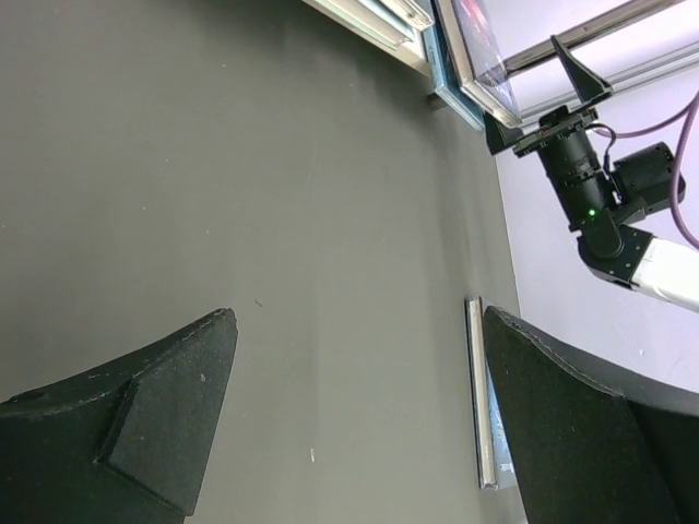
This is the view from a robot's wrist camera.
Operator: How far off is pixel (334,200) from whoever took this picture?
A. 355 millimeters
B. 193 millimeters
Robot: A. 355 millimeters
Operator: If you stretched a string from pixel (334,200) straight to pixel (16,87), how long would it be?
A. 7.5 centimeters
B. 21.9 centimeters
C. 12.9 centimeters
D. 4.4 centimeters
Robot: B. 21.9 centimeters
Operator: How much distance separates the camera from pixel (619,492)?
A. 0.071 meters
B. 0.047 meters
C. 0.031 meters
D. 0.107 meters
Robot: A. 0.071 meters
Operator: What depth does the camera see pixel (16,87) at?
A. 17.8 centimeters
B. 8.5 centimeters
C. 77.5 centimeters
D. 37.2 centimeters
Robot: A. 17.8 centimeters
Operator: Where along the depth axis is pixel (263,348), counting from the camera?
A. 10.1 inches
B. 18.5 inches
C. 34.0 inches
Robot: A. 10.1 inches
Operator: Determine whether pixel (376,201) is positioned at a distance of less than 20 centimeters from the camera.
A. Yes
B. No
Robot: B. No
